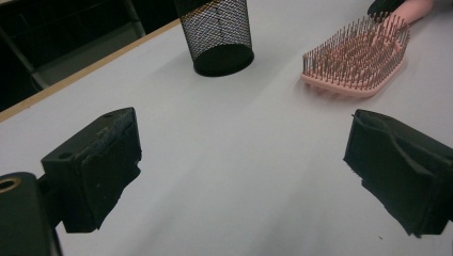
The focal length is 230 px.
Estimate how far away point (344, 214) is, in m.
0.133
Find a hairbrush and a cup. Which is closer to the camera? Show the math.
Hairbrush: at (355, 59), depth ~ 22.0 cm
Cup: at (216, 32), depth ~ 25.6 cm
Compare the depths: 22.0 < 25.6
Closer to the camera: hairbrush
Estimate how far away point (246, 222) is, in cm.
14.2
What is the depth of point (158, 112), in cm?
25.5
